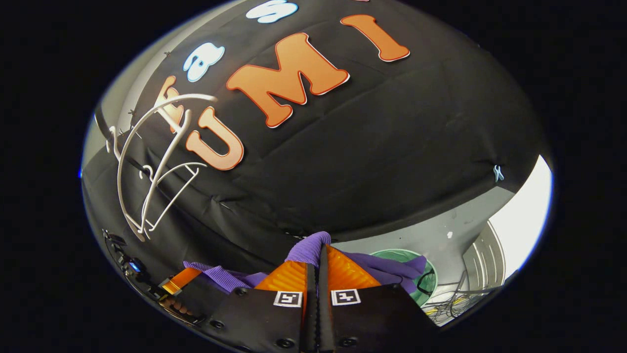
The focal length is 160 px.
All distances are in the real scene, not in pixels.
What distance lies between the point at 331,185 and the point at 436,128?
0.612 metres

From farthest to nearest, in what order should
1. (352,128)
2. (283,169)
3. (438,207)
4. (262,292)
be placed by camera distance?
1. (438,207)
2. (283,169)
3. (352,128)
4. (262,292)

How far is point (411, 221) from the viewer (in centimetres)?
99.1

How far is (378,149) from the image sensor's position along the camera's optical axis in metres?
0.632

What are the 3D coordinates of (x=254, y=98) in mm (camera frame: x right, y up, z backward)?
(-215, 322, -483)

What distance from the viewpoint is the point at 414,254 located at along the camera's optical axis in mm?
451

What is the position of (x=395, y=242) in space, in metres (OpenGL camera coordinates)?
(0.632, -0.567, -1.004)

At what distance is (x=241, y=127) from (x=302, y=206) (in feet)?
1.912

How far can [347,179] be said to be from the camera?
0.745 meters

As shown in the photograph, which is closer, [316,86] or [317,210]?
[316,86]

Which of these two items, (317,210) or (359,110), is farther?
(317,210)

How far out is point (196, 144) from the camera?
1.958 ft

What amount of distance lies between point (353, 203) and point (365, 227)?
1.142 feet

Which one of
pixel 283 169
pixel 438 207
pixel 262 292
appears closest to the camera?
pixel 262 292

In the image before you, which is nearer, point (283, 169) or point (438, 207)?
point (283, 169)

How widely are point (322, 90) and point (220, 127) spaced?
17.30 inches

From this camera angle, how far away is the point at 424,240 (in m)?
0.851

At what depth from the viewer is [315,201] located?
2.816 ft

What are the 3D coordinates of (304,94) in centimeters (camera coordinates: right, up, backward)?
(-3.2, 32.3, -48.3)

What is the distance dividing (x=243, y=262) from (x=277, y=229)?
0.383 m

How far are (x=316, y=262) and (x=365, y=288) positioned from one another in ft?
0.172

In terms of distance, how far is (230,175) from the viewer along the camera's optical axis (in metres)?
0.750

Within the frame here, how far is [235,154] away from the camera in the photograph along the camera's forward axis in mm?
640
